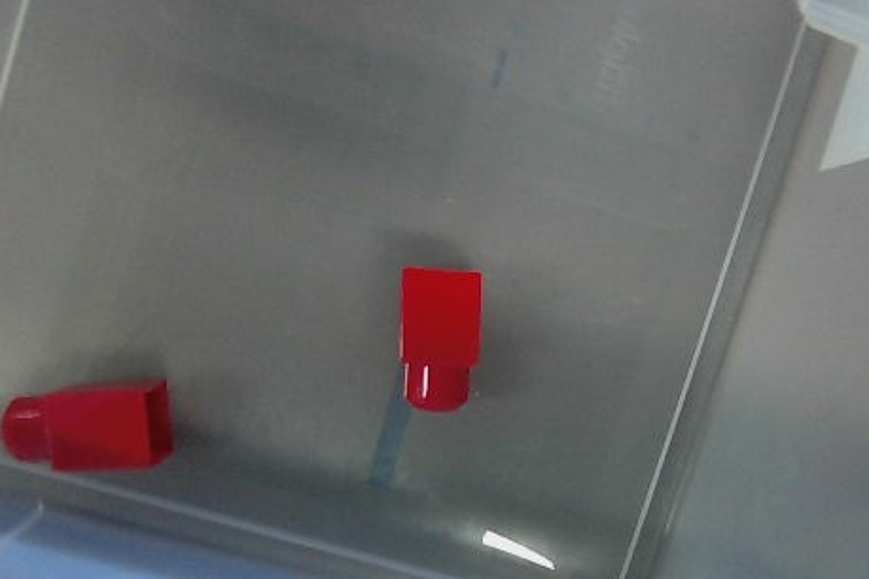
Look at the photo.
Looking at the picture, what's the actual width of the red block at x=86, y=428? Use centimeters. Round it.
Edge to edge, the red block at x=86, y=428 spans 3 centimeters.

